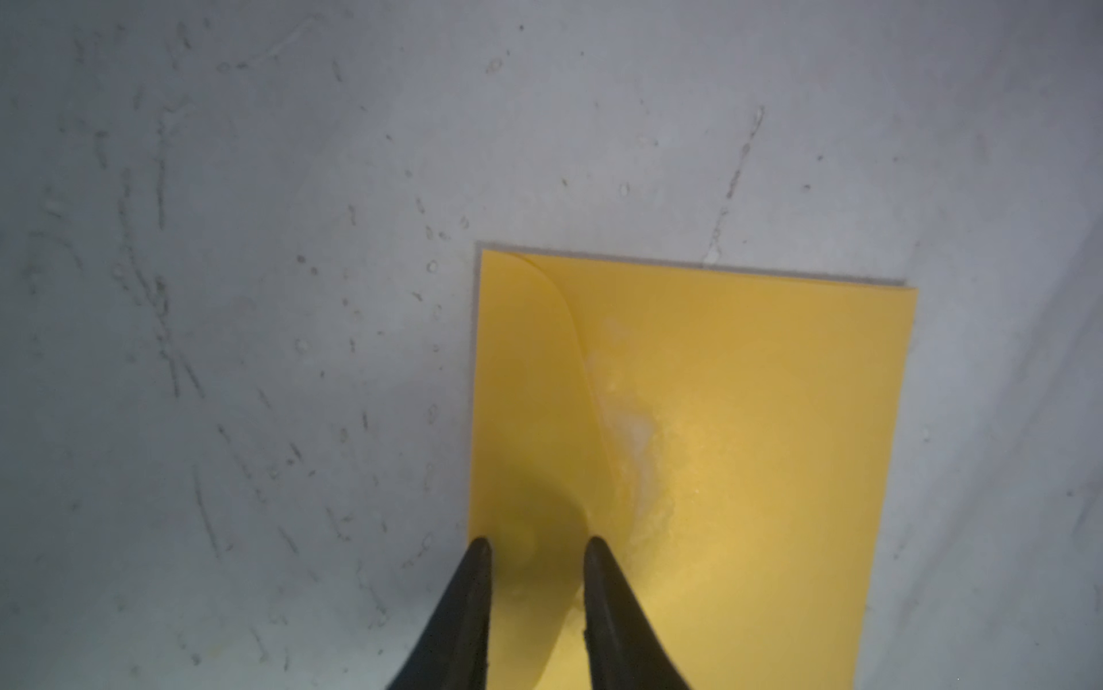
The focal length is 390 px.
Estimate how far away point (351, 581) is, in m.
0.10
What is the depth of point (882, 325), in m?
0.10
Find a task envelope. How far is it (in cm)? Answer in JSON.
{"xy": [745, 477], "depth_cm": 10.0}
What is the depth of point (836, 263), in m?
0.10
